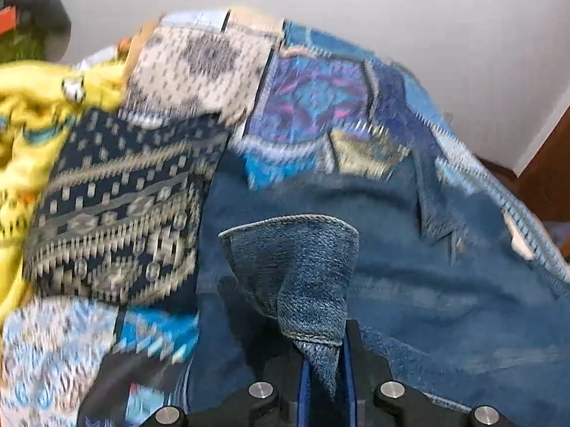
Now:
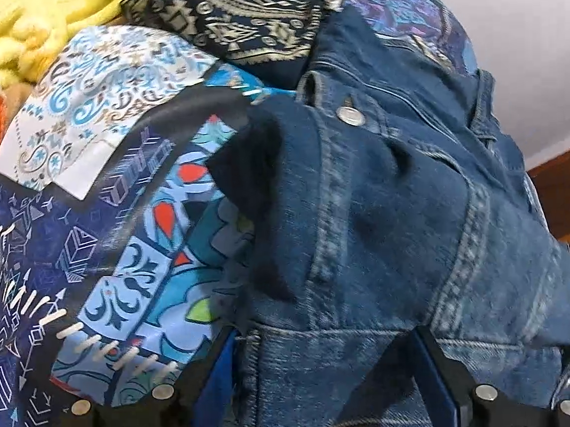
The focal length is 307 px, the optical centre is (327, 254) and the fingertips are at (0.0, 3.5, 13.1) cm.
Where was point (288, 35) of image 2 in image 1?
[174, 245]
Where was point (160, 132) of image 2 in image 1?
[99, 415]
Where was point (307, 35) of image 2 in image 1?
[192, 236]
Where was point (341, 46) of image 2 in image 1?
[214, 252]
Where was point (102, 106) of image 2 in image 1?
[53, 393]
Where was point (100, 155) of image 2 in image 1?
out of view
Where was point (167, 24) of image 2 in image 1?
[63, 292]
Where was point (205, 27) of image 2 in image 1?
[92, 287]
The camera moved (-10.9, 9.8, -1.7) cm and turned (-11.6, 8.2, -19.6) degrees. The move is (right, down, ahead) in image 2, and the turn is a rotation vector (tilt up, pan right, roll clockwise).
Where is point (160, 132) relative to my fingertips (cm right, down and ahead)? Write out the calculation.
Match in image 1: (99, 415)
Lens distortion: too large to triangulate
Depth ≈ 15.7 cm
Right of the camera ≈ -10.3 cm
Down from the camera ≈ -7.5 cm
Offset = (right, down, depth) − fingertips = (-10.3, -7.5, 15.7) − (0.0, 3.5, 13.1) = (-10.3, -11.0, 2.6) cm
If I closed now, would that point be between the fingertips? no
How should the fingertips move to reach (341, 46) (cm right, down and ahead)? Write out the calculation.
Match in image 1: (214, 252)
Lens distortion: large, but it mostly cancels out here
Without the rotation = (214, 252) rotated by (11.6, -8.2, 19.6) degrees = (176, 137)
Disparity in x = 176 − 341 = -165 px
Pixels from centre = 176 − 327 = -151 px
Depth = (focal length × move right − pixels from centre × move ahead) ÷ disparity = (307 × (-10.9) − (-151) × (-1.7)) ÷ (-165) = (-3346.3 − 256.7) ÷ (-165) = -3603 ÷ (-165) = 21.8 cm
Right of the camera ≈ 1.2 cm
Down from the camera ≈ -17.8 cm
Offset = (right, down, depth) − fingertips = (1.2, -17.8, 21.8) − (0.0, 3.5, 13.1) = (1.2, -21.3, 8.7) cm
If I closed now, would that point be between the fingertips? no
